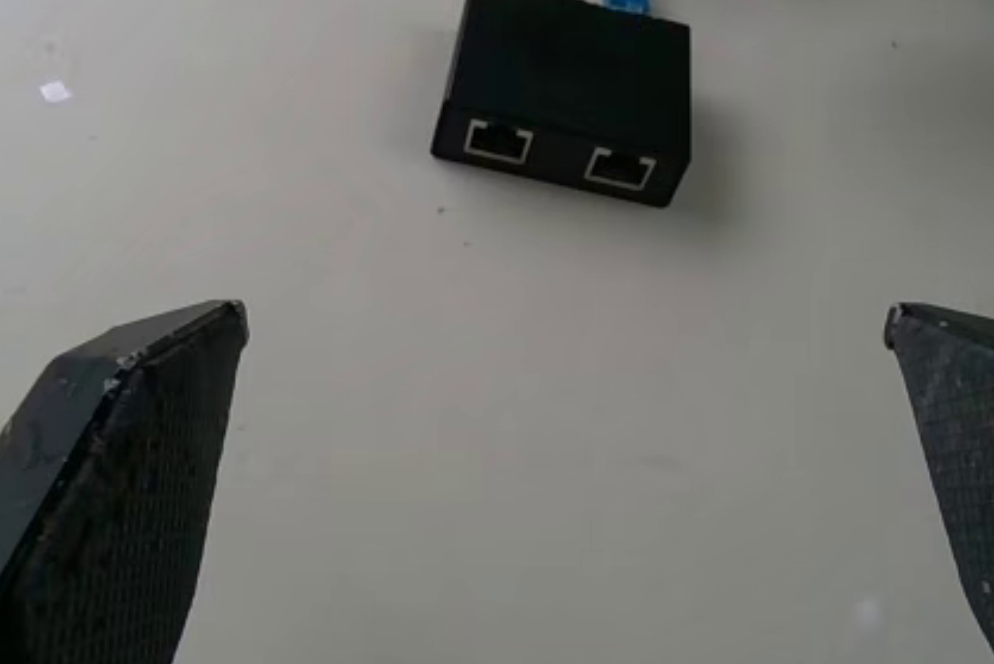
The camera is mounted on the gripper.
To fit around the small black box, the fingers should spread 5.5 cm.
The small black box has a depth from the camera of 20.9 cm.
